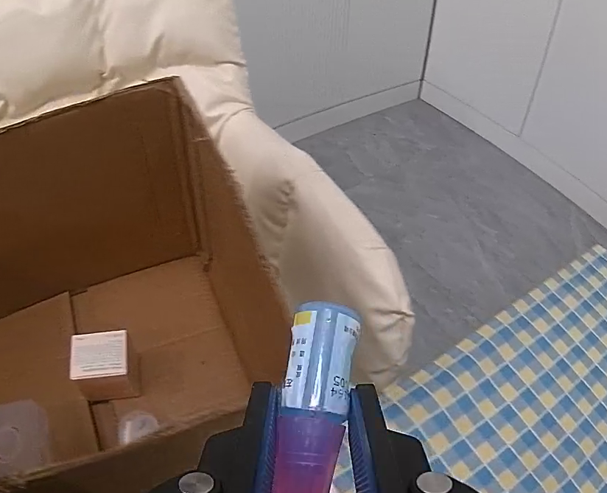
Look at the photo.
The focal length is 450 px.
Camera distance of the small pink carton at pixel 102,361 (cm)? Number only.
34.1
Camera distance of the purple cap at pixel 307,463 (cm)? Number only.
10.6
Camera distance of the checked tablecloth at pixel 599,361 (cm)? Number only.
36.2
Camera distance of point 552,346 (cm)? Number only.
37.4
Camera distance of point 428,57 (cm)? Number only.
145.9
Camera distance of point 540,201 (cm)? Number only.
121.0
